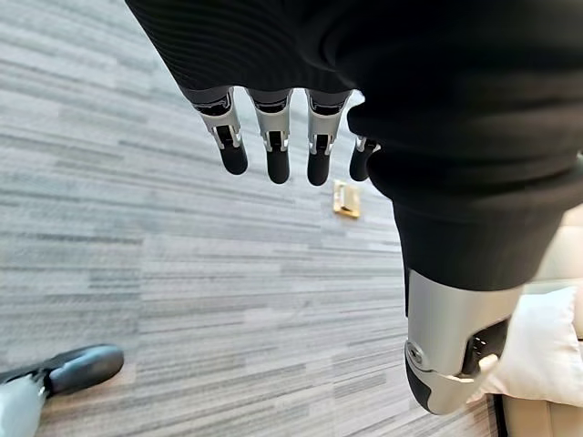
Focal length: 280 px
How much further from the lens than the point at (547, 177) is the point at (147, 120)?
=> The range offset of the point at (147, 120) beyond the point at (547, 177) is 604 mm.
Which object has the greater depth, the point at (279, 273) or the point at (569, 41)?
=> Of the two, the point at (279, 273) and the point at (569, 41), the farther is the point at (279, 273).
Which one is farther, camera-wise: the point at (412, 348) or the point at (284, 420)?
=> Checking the point at (412, 348) against the point at (284, 420), the farther from the camera turns out to be the point at (284, 420).
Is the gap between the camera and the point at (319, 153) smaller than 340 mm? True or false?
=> True.
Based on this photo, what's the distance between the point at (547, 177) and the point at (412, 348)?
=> distance from the point at (547, 177) to the point at (412, 348) is roughly 55 mm
